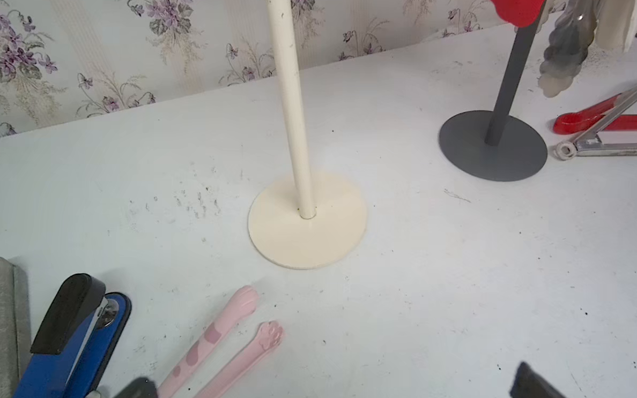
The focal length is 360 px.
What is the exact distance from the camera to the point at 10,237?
0.444 meters

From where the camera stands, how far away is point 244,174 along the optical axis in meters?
0.481

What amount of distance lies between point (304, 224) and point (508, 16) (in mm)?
288

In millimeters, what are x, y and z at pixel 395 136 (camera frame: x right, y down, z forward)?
(112, -85, 510)

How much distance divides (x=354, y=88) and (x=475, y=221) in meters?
0.301

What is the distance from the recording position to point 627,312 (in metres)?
0.324

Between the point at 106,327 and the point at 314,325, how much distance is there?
7.61 inches

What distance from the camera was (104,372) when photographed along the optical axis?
0.332 meters

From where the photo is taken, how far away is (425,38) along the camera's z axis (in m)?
0.728

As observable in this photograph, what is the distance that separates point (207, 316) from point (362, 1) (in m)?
0.559

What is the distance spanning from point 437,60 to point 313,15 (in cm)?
23.5

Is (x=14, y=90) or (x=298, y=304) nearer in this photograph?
(x=298, y=304)

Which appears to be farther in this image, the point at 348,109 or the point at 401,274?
the point at 348,109

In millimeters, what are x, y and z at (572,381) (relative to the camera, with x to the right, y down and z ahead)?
(211, 141, 292)

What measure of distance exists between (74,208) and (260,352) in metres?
0.309

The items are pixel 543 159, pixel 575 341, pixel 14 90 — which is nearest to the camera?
pixel 575 341

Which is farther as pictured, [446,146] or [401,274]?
[446,146]

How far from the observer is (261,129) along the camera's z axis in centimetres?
54.3

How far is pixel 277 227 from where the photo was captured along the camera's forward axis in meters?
0.418

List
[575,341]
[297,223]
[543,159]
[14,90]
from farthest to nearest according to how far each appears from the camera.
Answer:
[14,90] → [543,159] → [297,223] → [575,341]

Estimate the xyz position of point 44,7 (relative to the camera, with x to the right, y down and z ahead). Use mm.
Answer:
(-375, -247, 510)

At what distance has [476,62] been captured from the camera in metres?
0.625

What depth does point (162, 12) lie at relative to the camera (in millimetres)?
557
